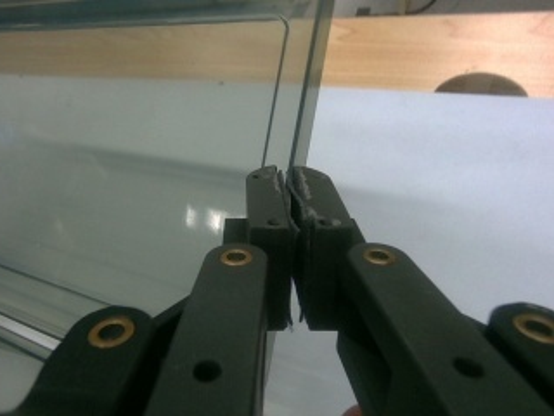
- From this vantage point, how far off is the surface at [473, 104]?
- 19.7 centimetres.
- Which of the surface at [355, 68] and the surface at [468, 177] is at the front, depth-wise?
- The surface at [468, 177].
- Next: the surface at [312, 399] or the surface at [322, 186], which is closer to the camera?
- The surface at [322, 186].
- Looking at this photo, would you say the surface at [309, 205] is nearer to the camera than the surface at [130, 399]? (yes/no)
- No.
